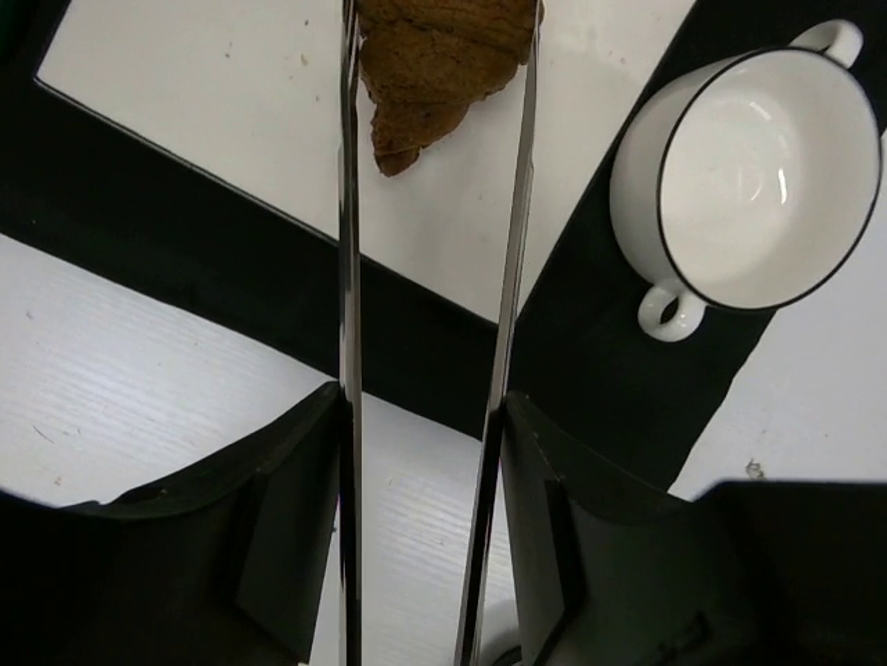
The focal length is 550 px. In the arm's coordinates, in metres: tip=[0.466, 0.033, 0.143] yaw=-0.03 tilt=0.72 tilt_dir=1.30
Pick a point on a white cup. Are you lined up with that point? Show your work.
White cup: pixel (746, 179)
Where the gripper would land, going straight down: (382, 329)
Offset right in the image ≈ 0.176 m
Offset up in the image ≈ 0.072 m
Image right, in the arm's axes = (cos(yaw), sin(yaw)) = (cos(-0.03), sin(-0.03)) = (1.000, -0.030)
Image up, in the arm's axes = (-sin(yaw), cos(yaw)) = (0.030, 1.000)
Move = offset right × image right + offset up × image up = 0.176 × (1.000, -0.030) + 0.072 × (0.030, 1.000) = (0.178, 0.067) m
Target = tip + move = (0.466, 0.033) + (0.178, 0.067) = (0.644, 0.100) m
Distance to move = √(0.178² + 0.067²) = 0.190 m
Lined up (within 0.02 m)? 0.190 ≥ 0.02, so no
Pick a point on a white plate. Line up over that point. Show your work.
White plate: pixel (223, 82)
Where the gripper would land, going straight down: (382, 329)
Offset right in the image ≈ -0.064 m
Offset up in the image ≈ 0.105 m
Image right, in the arm's axes = (cos(yaw), sin(yaw)) = (cos(-0.03), sin(-0.03)) = (1.000, -0.030)
Image up, in the arm's axes = (-sin(yaw), cos(yaw)) = (0.030, 1.000)
Move = offset right × image right + offset up × image up = -0.064 × (1.000, -0.030) + 0.105 × (0.030, 1.000) = (-0.061, 0.107) m
Target = tip + move = (0.466, 0.033) + (-0.061, 0.107) = (0.405, 0.140) m
Distance to move = √((-0.061)² + 0.107²) = 0.123 m
Lined up already (within 0.02 m)? 0.123 ≥ 0.02, so no
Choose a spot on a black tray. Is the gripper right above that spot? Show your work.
Black tray: pixel (90, 194)
Where the gripper would land, going straight down: (382, 329)
Offset right in the image ≈ -0.121 m
Offset up in the image ≈ 0.059 m
Image right, in the arm's axes = (cos(yaw), sin(yaw)) = (cos(-0.03), sin(-0.03)) = (1.000, -0.030)
Image up, in the arm's axes = (-sin(yaw), cos(yaw)) = (0.030, 1.000)
Move = offset right × image right + offset up × image up = -0.121 × (1.000, -0.030) + 0.059 × (0.030, 1.000) = (-0.119, 0.063) m
Target = tip + move = (0.466, 0.033) + (-0.119, 0.063) = (0.347, 0.096) m
Distance to move = √((-0.119)² + 0.063²) = 0.135 m
Lined up (within 0.02 m)? 0.135 ≥ 0.02, so no
